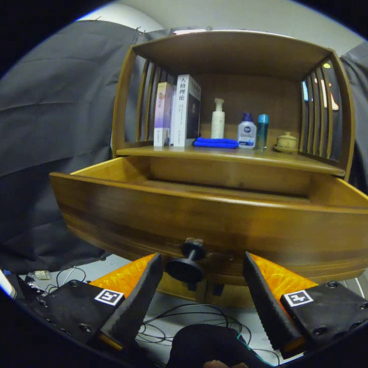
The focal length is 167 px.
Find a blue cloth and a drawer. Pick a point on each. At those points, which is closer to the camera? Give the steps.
Blue cloth: pixel (215, 143), depth ≈ 46.1 cm
Drawer: pixel (224, 225), depth ≈ 13.3 cm
Comparison: 13.3 < 46.1
Answer: drawer
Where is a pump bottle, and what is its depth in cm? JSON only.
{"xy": [218, 118], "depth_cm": 48.9}
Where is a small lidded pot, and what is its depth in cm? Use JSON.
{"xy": [286, 141], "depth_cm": 47.1}
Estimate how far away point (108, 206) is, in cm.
15.9
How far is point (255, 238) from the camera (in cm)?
13.2
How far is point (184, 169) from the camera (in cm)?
45.5
